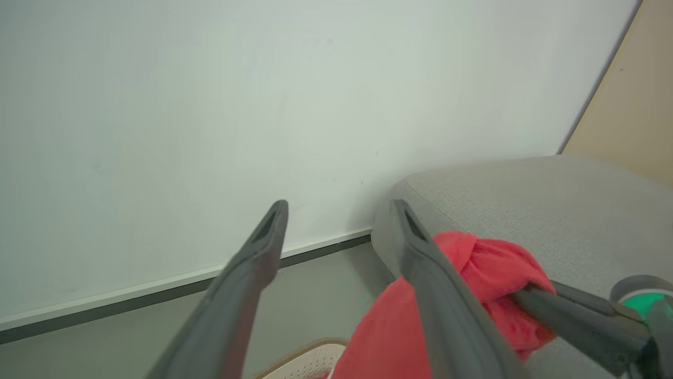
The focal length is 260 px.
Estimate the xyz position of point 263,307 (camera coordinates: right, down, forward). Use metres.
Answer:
(-0.175, 0.304, 0.623)

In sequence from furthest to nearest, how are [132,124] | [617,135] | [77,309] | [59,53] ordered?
[617,135] > [77,309] > [132,124] > [59,53]

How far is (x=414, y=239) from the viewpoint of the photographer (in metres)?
0.091

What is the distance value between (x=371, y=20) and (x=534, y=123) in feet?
3.034

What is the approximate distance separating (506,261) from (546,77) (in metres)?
1.104

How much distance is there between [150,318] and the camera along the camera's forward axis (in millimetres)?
555

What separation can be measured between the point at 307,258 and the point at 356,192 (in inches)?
9.86

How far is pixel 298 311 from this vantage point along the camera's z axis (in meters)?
0.630

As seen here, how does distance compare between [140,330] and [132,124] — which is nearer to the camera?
[132,124]

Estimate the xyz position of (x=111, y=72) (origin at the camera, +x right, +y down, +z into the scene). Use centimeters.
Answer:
(-32.9, -16.2, 36.1)

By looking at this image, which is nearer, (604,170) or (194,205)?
(194,205)

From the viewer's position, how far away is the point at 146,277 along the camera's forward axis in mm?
553

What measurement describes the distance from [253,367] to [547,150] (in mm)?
1544

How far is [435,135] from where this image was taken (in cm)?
78.2

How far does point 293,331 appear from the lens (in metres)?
0.584

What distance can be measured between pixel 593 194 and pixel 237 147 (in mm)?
851

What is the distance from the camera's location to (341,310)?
0.649 metres

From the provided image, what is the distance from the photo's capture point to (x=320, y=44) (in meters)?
0.490

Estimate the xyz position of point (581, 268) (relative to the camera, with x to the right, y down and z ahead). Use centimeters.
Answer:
(40.7, 14.2, 40.4)

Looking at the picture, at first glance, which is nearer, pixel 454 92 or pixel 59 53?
pixel 59 53

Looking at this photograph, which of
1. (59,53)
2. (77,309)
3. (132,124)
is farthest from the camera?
(77,309)

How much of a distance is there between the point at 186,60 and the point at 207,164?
0.618ft

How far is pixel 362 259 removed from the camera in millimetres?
808
